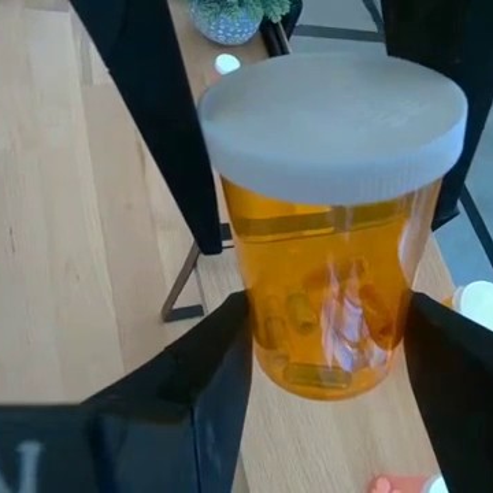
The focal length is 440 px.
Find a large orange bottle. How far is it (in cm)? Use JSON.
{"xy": [334, 128], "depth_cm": 7.1}
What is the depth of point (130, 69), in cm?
6.8
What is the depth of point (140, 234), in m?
0.425
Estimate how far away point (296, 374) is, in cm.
9.8
